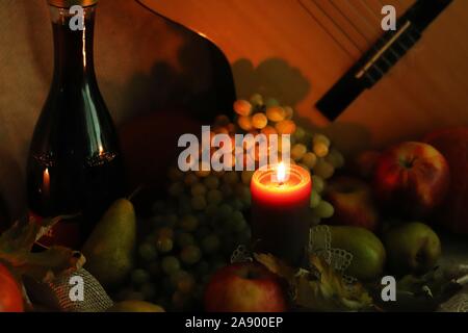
Question: How long is the green pear at <112, 245> in reality? A rough figure will do.
Answer: approx. 9 cm

Question: how wide would u say the green apple at <412, 248> is
A rough figure will do.
Answer: approx. 6 cm

Question: Any idea how wide the lit candle at <281, 211> is? A rough figure will do.
Answer: approx. 6 cm

Question: How big is the red apple at <244, 290> along its longest side? A rough figure will do.
Answer: approx. 7 cm

Question: From the image, estimate how long the lit candle at <281, 211> really is. A rough figure will do.
Answer: approx. 10 cm

Question: What is the true length of the bunch of green grapes at <218, 208>, not its size in pixels? A rough figure will do.
Answer: approx. 25 cm

